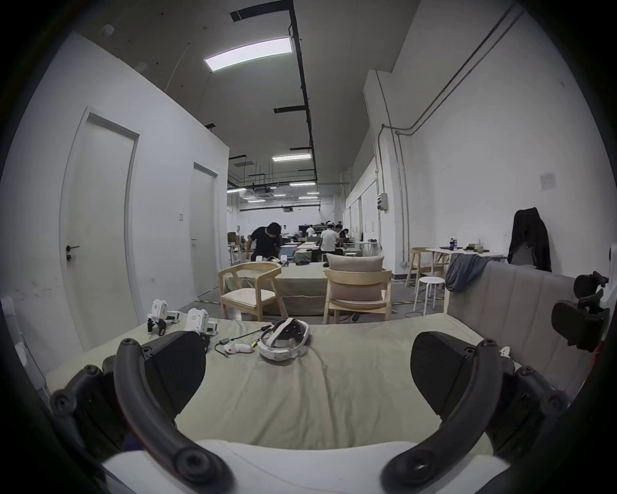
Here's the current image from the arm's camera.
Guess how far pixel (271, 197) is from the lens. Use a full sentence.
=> Pixel (271, 197) appears at a camera distance of 7.84 m.
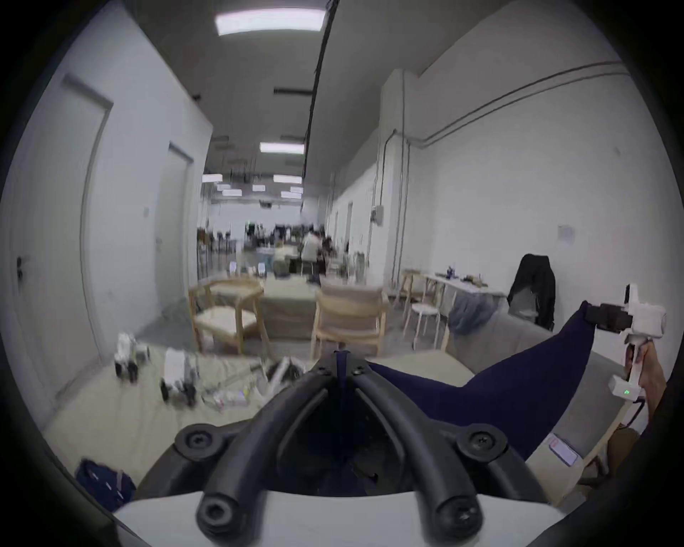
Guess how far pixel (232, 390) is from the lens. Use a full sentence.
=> Pixel (232, 390) appears at a camera distance of 0.67 m.
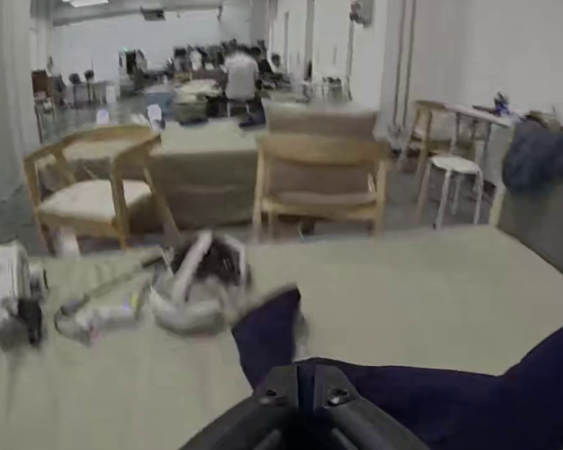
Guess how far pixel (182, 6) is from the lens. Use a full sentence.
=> Pixel (182, 6) appears at a camera distance of 6.47 m.
